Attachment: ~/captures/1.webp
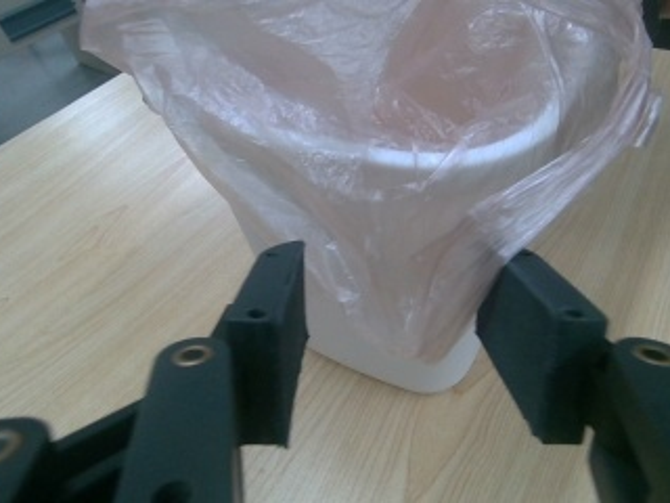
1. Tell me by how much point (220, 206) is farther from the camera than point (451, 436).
0.127 m
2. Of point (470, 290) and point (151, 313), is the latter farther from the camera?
yes
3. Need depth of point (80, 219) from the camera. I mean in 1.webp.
0.352 m
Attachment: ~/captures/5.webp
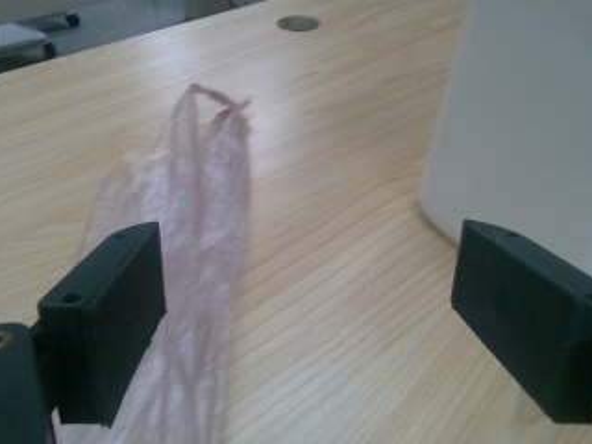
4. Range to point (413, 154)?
0.295 m
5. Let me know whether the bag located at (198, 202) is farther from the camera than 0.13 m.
yes
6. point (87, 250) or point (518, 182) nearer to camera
point (518, 182)
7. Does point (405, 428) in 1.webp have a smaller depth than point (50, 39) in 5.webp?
yes
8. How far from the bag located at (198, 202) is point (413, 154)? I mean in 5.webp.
0.156 m
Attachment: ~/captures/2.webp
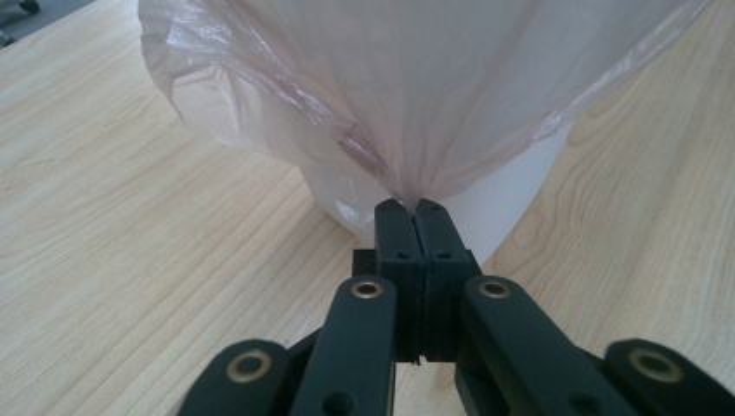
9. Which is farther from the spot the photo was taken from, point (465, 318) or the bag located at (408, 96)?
the bag located at (408, 96)
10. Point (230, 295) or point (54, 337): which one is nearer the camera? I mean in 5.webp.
point (54, 337)
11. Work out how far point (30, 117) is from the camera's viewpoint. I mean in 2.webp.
0.284 m
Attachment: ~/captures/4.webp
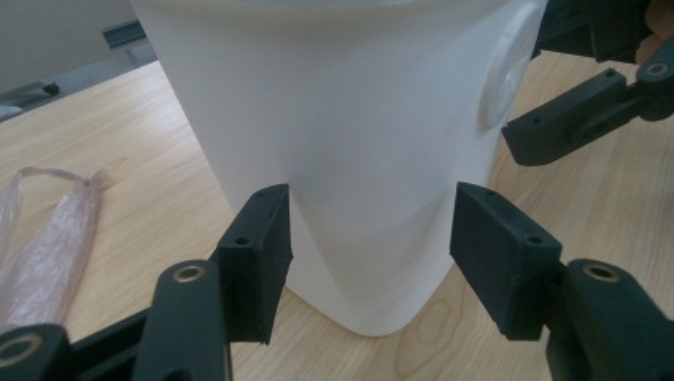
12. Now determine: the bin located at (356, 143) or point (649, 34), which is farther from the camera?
point (649, 34)
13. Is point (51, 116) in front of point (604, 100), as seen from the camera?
no
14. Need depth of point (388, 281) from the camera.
0.137 m
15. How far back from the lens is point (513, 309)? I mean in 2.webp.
0.065 m
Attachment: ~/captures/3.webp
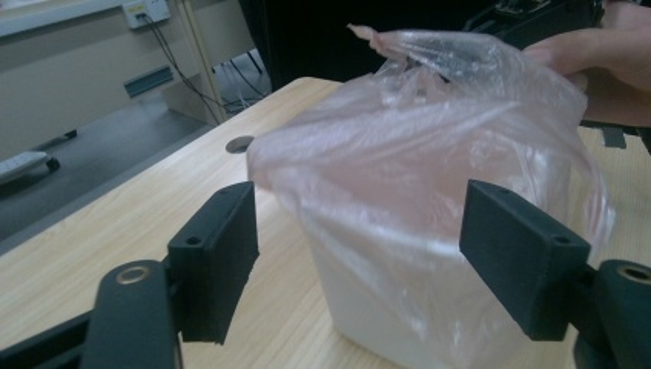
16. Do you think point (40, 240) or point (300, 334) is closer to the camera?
point (300, 334)
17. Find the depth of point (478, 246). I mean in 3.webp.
0.095 m
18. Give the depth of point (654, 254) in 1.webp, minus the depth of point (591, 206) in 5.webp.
0.097 m
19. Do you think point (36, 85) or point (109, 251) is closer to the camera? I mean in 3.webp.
point (109, 251)
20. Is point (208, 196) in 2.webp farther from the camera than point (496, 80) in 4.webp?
yes
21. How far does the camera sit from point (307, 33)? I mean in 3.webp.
1.409 m
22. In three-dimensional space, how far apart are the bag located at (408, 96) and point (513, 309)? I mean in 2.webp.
0.067 m
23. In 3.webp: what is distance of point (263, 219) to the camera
0.383 m
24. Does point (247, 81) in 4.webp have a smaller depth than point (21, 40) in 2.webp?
yes
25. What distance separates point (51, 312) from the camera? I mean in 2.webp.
0.190 m
